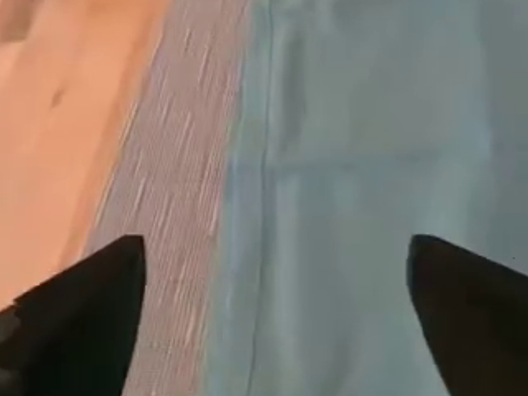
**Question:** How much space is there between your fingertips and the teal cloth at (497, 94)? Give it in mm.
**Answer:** 197 mm.

